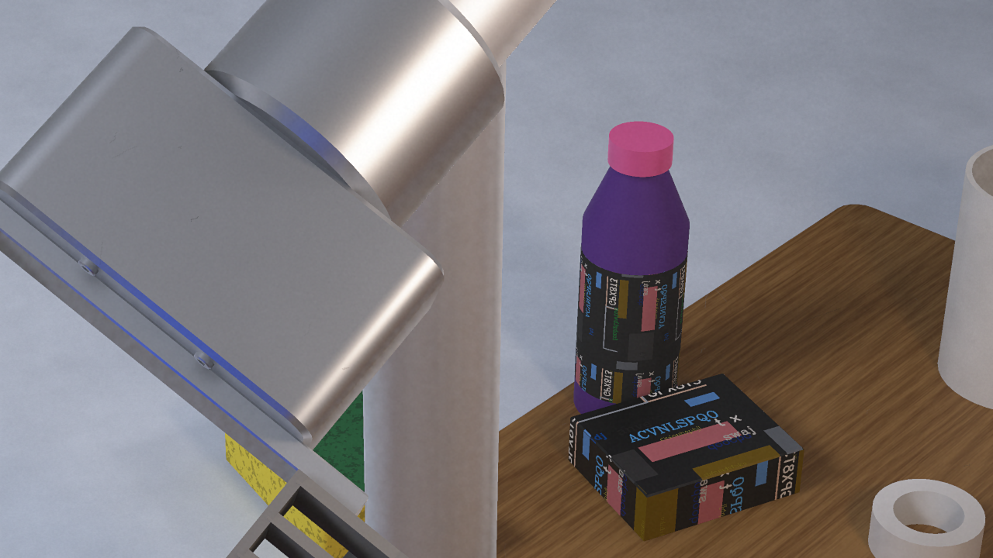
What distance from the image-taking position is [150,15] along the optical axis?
1.554m

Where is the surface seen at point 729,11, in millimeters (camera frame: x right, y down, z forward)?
(152, -175, 1581)

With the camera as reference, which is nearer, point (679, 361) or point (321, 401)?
point (321, 401)

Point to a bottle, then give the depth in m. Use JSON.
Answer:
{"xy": [631, 273], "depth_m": 1.126}

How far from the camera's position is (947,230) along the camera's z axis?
1.345m

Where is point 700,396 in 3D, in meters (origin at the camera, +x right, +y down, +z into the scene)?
(0.097, 0.056, 1.152)

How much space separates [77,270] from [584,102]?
92.8 centimetres

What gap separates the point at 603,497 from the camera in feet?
3.684

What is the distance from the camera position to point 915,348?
124.0 cm

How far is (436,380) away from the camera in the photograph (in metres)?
0.803

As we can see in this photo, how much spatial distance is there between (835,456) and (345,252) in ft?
2.102

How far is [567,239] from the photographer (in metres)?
1.326

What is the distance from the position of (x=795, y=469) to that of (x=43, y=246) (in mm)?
623

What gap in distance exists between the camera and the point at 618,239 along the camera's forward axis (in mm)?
1119

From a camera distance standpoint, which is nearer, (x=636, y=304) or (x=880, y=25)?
(x=636, y=304)

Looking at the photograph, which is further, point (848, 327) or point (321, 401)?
point (848, 327)

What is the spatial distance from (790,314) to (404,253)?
0.731 m

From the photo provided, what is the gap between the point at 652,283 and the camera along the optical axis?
112.9 centimetres
